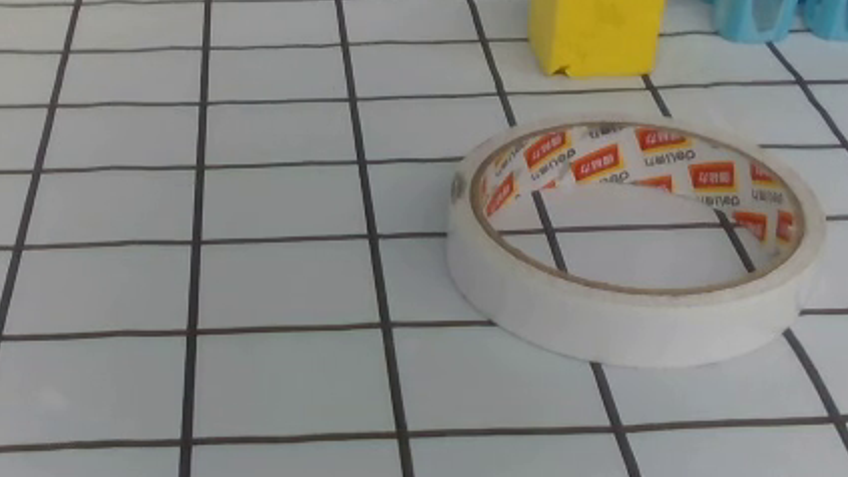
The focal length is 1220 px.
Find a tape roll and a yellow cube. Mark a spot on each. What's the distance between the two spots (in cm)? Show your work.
Tape roll: at (632, 237), depth ≈ 34.6 cm
Yellow cube: at (598, 3), depth ≈ 40.6 cm
Gap in the image plane ≈ 8.5 cm
Depth gap = 40.6 - 34.6 = 6.0 cm
Total distance = √(gap in the image plane² + depth gap²) = √(8.5² + 6.0²) = 10.4 cm
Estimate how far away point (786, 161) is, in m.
0.38
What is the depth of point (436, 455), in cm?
27.7
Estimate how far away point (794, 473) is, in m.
0.27
